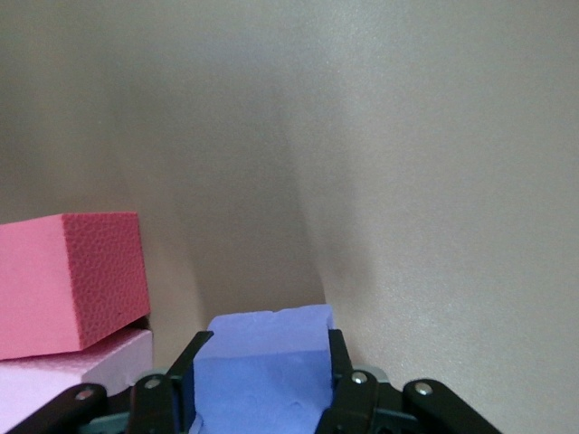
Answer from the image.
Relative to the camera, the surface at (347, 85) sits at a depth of 19.0 cm.
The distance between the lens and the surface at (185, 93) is 20.1 cm.
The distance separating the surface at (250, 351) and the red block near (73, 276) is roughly 8.4 cm.
